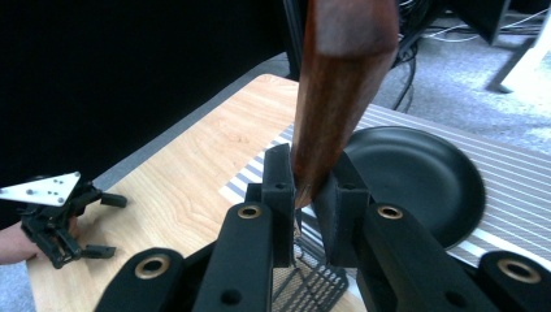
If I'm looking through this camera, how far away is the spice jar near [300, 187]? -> I can't find the spice jar in this picture.
